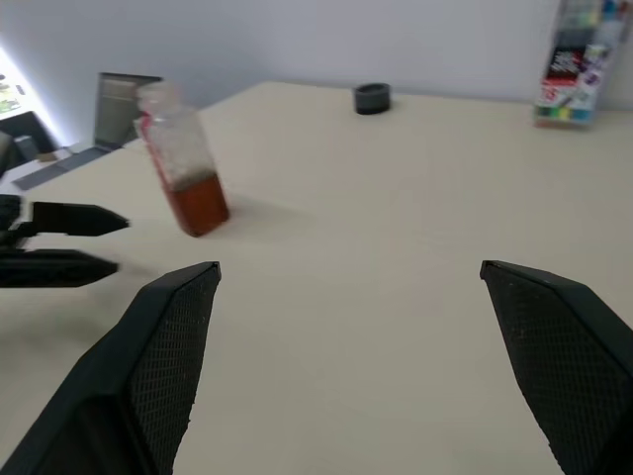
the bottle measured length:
15.6 centimeters
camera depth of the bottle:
36.4 centimeters
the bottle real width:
5.4 centimeters
